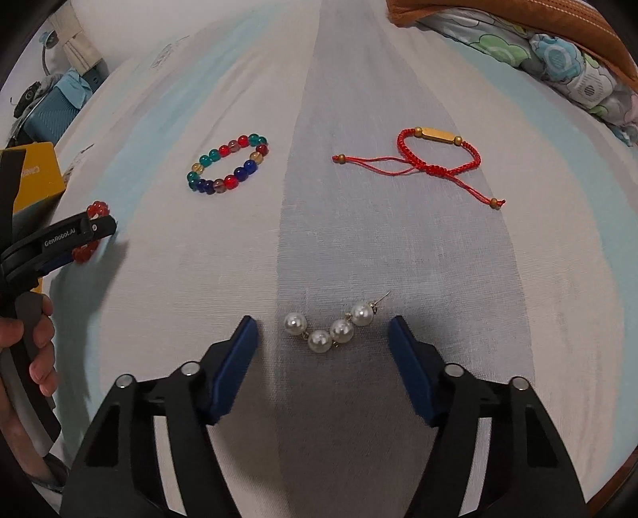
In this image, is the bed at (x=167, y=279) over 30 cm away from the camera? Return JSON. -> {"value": false}
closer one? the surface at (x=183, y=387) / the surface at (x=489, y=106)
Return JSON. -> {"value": "surface at (x=183, y=387)"}
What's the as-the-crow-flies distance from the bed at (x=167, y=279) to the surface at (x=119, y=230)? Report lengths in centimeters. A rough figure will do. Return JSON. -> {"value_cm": 10}
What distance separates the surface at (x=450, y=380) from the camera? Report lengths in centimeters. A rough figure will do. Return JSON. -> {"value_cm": 7}
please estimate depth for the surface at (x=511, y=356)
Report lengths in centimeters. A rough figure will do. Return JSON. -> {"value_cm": 10}
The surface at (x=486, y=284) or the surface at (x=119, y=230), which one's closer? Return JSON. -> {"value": "surface at (x=486, y=284)"}
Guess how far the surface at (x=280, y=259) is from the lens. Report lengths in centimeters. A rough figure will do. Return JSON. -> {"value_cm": 14}
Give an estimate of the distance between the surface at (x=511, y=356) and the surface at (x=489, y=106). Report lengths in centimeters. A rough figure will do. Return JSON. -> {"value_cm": 27}
